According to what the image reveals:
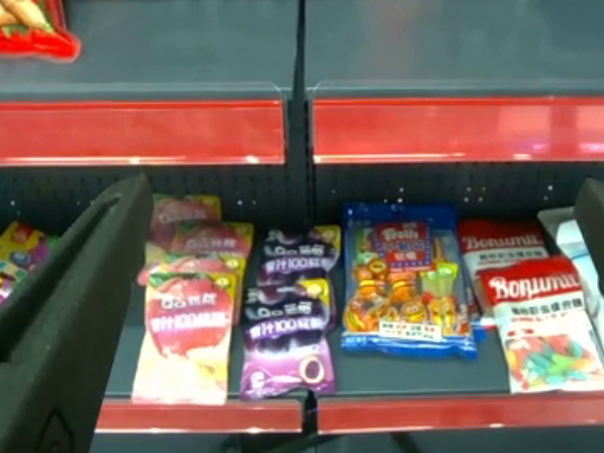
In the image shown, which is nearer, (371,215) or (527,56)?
(527,56)

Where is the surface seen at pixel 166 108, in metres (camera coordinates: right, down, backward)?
(-0.081, -0.071, -0.336)

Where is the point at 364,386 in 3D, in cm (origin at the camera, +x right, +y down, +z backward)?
(7.2, 18.1, -62.4)

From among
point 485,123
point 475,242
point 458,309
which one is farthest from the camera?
point 475,242

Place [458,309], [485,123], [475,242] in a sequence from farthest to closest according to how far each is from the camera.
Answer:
[475,242]
[458,309]
[485,123]

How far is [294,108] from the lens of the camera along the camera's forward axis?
342 millimetres

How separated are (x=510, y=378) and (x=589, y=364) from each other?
94 mm

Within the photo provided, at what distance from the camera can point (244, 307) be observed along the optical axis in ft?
2.288

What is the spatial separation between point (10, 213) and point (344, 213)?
0.497m

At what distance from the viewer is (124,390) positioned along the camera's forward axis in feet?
2.100

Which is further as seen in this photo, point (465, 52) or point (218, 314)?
point (218, 314)

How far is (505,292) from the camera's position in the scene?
665mm

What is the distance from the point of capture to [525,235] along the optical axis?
744 mm

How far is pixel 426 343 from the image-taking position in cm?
63.4

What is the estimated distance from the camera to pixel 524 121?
1.081ft

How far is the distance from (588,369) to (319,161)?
1.547ft

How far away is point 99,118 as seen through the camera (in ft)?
1.119

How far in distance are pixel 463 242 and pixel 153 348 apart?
42.4cm

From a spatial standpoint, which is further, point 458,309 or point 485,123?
point 458,309

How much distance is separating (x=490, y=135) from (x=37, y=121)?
10.97 inches

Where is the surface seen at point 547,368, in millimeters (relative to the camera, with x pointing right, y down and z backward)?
(284, 163, -624)

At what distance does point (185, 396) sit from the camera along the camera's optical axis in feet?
2.046

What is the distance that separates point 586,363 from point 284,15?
0.512 m
